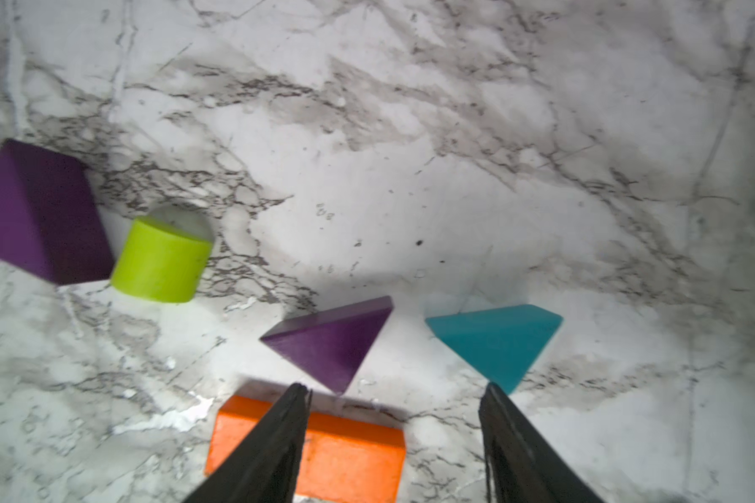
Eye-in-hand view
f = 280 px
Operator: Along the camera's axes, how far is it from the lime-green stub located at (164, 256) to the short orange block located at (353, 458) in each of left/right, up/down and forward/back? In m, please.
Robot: Right 0.083 m, then down 0.089 m, then forward 0.007 m.
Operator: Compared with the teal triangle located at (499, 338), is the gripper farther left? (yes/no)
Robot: Yes.
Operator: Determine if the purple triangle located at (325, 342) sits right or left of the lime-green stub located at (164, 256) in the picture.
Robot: Right.
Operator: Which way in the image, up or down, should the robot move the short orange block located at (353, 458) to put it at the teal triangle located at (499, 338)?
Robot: Up.
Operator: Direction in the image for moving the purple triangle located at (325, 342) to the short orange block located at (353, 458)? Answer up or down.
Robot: Down.
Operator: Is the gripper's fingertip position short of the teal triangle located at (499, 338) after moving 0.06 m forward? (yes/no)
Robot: No.
